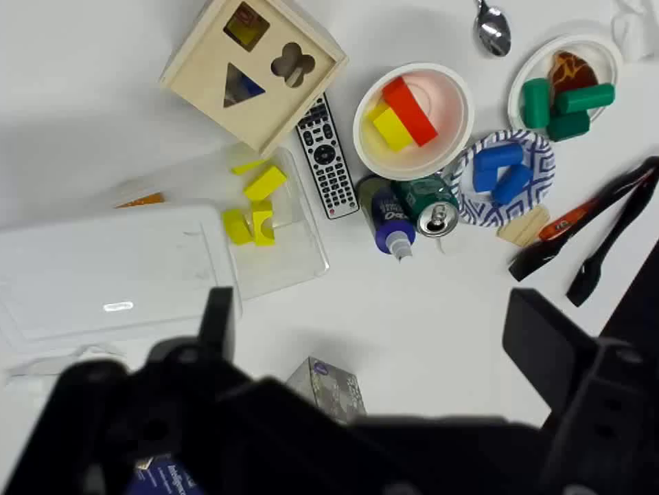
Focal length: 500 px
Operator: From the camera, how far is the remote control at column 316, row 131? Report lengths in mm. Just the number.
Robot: 674
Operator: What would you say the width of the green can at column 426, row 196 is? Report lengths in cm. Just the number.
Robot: 6
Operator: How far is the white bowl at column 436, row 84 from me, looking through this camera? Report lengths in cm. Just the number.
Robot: 65
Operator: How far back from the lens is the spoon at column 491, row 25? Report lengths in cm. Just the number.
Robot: 62
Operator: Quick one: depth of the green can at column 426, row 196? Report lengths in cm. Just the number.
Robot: 65
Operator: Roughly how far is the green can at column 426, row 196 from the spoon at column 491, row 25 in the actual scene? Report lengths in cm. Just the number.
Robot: 22
